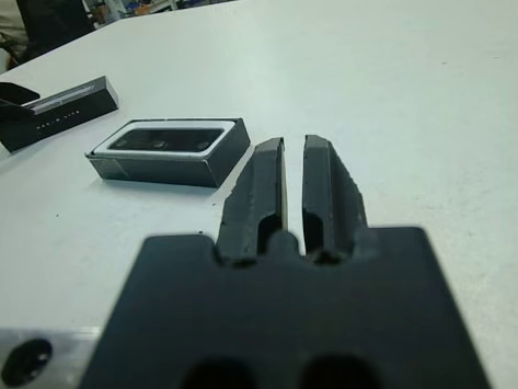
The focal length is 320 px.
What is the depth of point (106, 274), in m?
0.166
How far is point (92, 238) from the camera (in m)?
0.191
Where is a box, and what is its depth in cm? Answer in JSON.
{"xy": [195, 151], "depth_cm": 20.1}
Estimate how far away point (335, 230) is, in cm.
7.5
